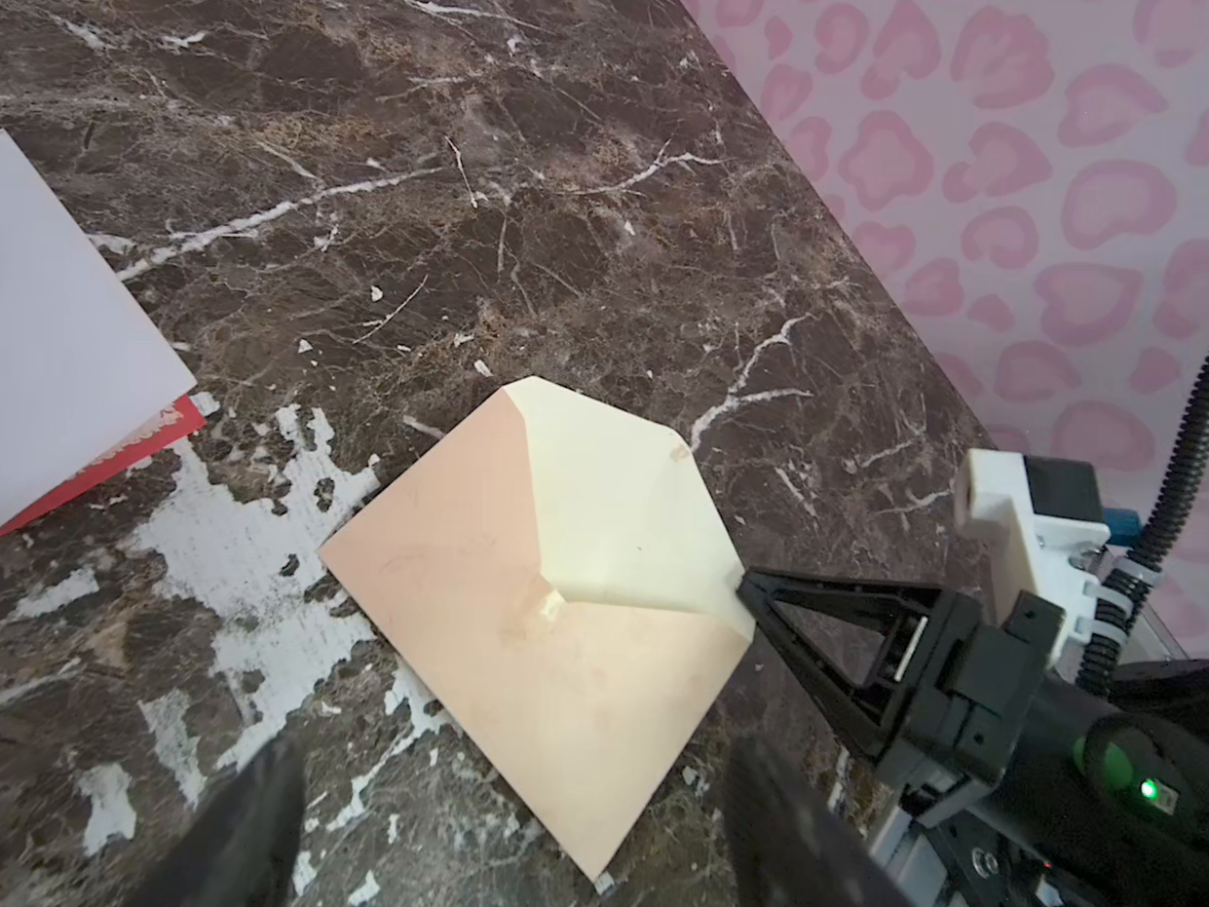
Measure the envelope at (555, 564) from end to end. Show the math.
True span ≈ 16.0 cm
Edge pixels: (446, 436), (694, 728)
Apparent span = √((694 − 446)² + (728 − 436)²) = 383 px
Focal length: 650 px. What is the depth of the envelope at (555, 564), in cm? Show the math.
Depth = focal length × true span ÷ apparent span = 650 × 16.0 ÷ 383 = 27.2 cm
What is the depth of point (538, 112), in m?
0.493
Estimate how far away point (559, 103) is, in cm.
51.3
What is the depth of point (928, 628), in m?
0.245
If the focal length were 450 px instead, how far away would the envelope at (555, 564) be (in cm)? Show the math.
Depth = focal length × true span ÷ apparent span = 450 × 16.0 ÷ 383 = 18.8 cm
